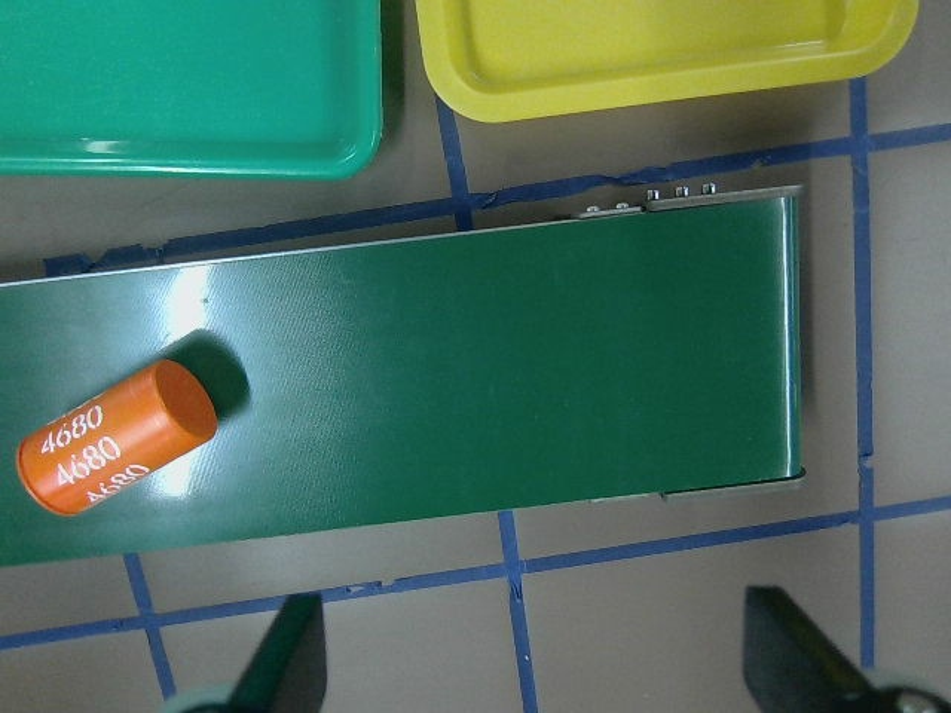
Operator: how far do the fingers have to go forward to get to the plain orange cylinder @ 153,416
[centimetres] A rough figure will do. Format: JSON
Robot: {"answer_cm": 17}
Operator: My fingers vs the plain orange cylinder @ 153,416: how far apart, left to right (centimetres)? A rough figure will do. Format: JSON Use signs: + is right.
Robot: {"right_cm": -17}
